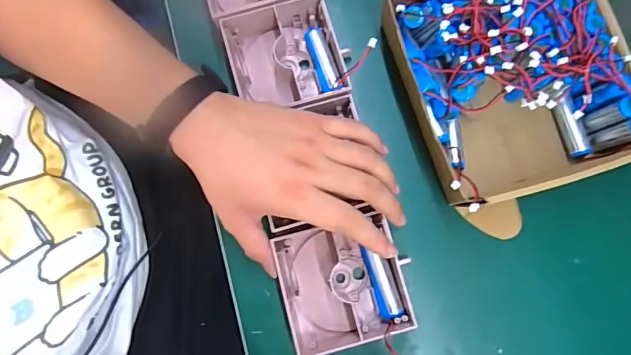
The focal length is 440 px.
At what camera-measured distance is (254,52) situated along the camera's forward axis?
44.8 cm

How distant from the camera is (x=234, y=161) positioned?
0.331 metres

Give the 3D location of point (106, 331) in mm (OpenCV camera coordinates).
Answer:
(-201, 147, 436)

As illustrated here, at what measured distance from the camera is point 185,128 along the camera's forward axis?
329 millimetres

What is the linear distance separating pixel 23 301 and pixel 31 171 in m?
0.107

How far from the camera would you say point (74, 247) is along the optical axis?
39.8 centimetres

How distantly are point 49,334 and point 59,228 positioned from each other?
8.6 cm

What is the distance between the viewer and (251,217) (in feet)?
1.207

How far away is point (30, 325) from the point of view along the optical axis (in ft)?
1.206

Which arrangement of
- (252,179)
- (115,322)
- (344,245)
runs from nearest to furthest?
(252,179)
(344,245)
(115,322)

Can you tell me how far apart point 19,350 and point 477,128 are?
0.439 meters

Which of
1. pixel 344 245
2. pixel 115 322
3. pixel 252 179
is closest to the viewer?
pixel 252 179

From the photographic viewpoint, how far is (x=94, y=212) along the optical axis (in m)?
0.421

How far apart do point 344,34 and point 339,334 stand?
0.302m

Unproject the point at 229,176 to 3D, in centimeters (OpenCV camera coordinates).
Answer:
(-6.5, -0.1, 33.4)

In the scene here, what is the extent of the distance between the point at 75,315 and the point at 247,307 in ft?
0.480

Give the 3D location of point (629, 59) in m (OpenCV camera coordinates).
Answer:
(0.268, -0.101, 0.362)

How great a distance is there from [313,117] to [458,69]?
5.12 inches

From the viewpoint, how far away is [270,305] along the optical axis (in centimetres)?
41.3

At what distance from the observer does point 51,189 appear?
39.2 cm

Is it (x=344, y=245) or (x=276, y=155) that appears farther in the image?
(x=344, y=245)

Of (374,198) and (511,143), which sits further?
(511,143)

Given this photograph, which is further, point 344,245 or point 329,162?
point 344,245
